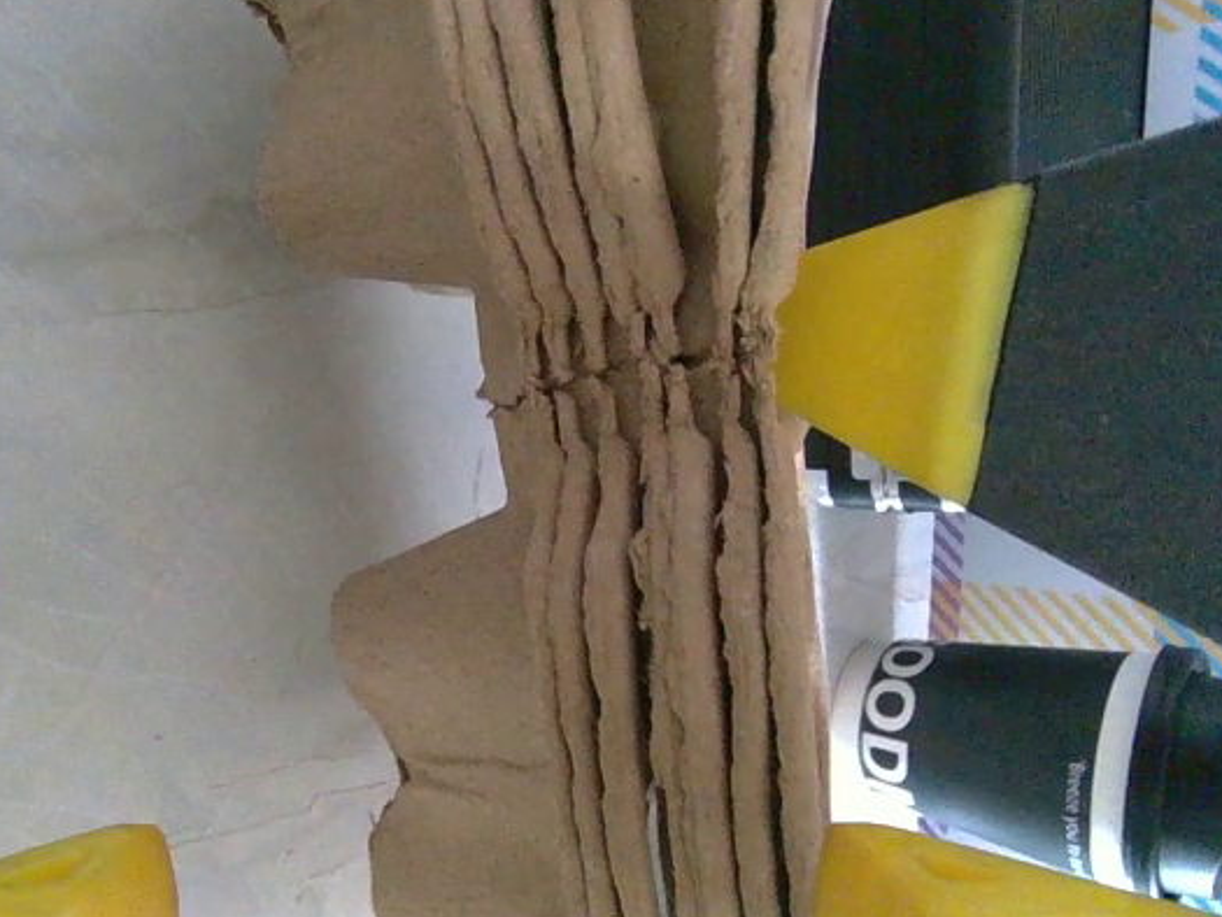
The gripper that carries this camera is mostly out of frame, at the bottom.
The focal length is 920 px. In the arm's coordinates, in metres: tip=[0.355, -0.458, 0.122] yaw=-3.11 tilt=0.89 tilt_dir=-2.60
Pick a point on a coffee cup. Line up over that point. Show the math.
Coffee cup: at (1011, 755)
Where the gripper would land: (88, 711)
Gap right in the picture ~ 0.279 m
Gap up in the picture ~ -0.058 m
Picture right, in the arm's axes = (cos(yaw), sin(yaw)) = (cos(-3.11), sin(-3.11)) = (-1.000, -0.032)
Picture up, in the arm's axes = (-sin(yaw), cos(yaw)) = (0.032, -1.000)
Move = gap right * picture right + gap up * picture up = 0.279 * (-1.000, -0.032) + (-0.058) * (0.032, -1.000) = (-0.281, 0.049) m
Target = tip + move = (0.355, -0.458) + (-0.281, 0.049) = (0.074, -0.409) m
Distance to move = sqrt((-0.281)**2 + 0.049**2) = 0.285 m
Lined up before moving (within 0.02 m)? 0.285 >= 0.02, so no
